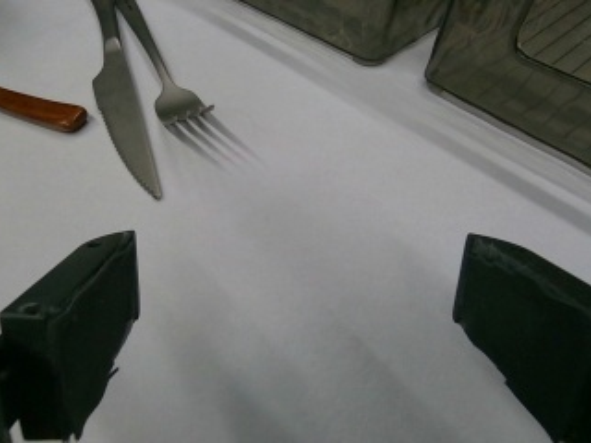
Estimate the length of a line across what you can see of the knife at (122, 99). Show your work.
True span ≈ 2.1 cm
Opposite edges: (98, 106), (137, 96)
Span in the image = √((137 - 98)² + (106 - 96)²) = 40 px
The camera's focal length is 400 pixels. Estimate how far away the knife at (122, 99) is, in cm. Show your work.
Distance from the camera = focal length × true span / span in the image = 400 × 2.1 / 40 = 21.0 cm
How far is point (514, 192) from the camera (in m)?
0.16
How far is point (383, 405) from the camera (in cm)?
11.6
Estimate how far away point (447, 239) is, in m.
0.15
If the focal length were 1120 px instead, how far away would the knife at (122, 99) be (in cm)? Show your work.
Distance from the camera = focal length × true span / span in the image = 1120 × 2.1 / 40 = 58.8 cm
